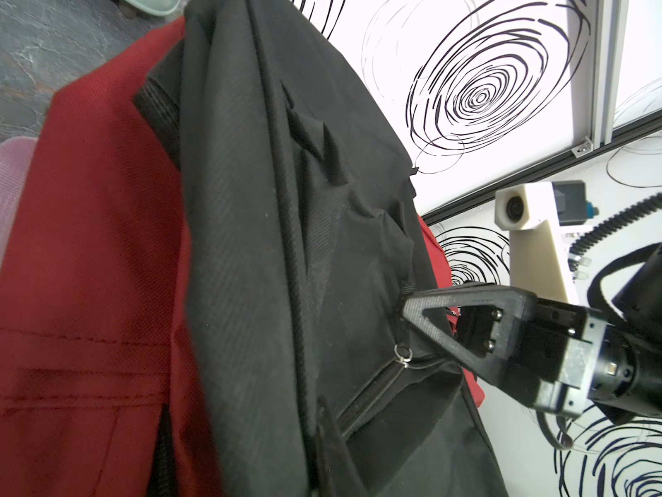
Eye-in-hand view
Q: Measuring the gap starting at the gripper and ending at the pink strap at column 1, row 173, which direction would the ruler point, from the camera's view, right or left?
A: Left
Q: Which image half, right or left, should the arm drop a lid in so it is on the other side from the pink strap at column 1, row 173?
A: Right
